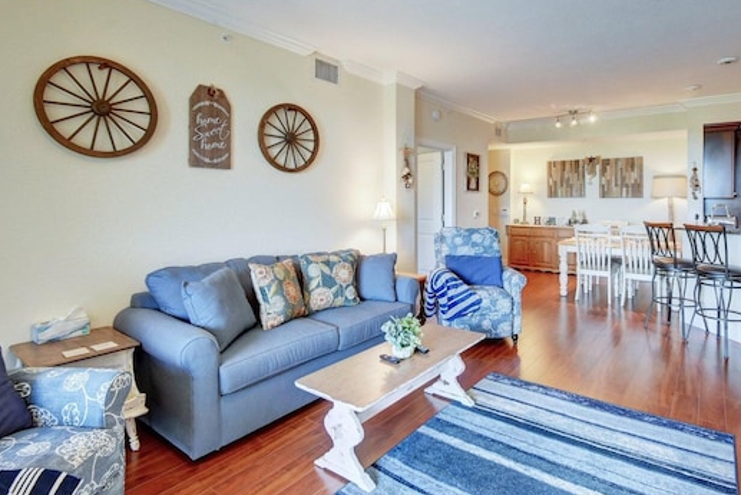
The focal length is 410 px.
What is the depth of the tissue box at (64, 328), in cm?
221.1
